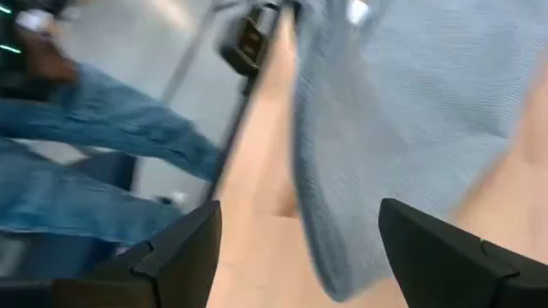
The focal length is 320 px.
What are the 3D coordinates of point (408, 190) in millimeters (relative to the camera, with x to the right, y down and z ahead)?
(86, 23, 205)

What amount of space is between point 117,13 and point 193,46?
1.883 meters

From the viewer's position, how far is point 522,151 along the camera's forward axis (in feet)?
0.609

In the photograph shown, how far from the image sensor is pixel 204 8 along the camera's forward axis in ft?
7.988

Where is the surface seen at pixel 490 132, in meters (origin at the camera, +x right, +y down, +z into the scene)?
(0.135, -0.013, 0.200)

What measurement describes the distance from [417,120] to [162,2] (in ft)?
10.704

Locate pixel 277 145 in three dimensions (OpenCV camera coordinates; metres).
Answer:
(0.004, -0.008, 0.293)

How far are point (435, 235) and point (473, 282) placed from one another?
0.046 feet

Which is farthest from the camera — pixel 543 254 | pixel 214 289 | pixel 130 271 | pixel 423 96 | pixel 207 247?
pixel 214 289

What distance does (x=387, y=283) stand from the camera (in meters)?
0.192

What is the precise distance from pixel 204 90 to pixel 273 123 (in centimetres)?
168.9

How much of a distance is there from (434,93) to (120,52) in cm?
323.6

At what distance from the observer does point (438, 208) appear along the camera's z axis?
192 millimetres

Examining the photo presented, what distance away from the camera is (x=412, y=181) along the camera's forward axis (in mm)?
208

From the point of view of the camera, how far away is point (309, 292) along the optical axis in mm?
214

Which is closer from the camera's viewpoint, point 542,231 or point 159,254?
point 159,254

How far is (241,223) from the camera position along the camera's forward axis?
27.4 cm

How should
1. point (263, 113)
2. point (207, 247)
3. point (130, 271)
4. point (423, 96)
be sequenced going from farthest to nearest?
1. point (263, 113)
2. point (423, 96)
3. point (207, 247)
4. point (130, 271)

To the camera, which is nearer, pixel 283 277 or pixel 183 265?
pixel 183 265

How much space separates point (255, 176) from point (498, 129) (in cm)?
18.4

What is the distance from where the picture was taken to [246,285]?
24.3 cm

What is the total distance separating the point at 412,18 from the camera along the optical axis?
0.276m
